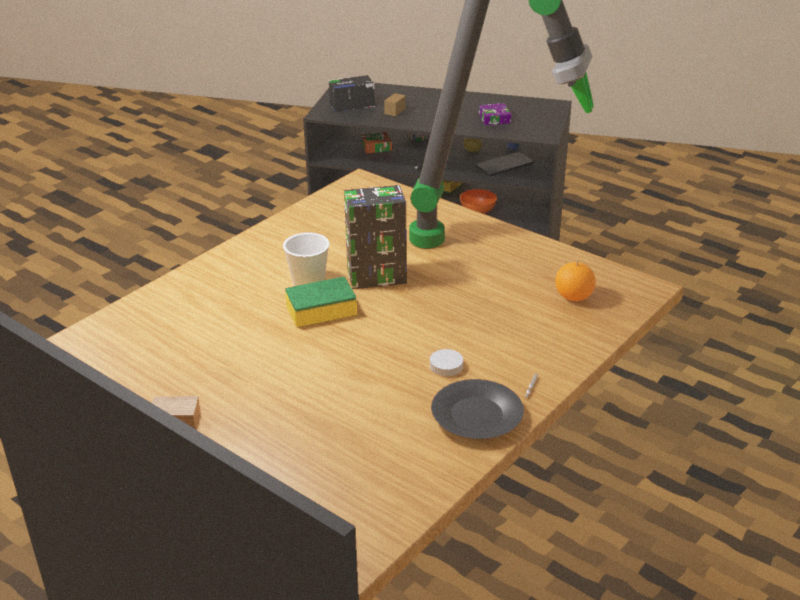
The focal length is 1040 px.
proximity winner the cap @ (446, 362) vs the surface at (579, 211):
cap @ (446, 362)
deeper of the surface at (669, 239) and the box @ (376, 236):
surface at (669, 239)
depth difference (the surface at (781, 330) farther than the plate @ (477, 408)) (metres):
1.71
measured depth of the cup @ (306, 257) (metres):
1.81
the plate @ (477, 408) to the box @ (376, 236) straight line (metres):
0.40
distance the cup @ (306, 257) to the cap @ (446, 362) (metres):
0.33
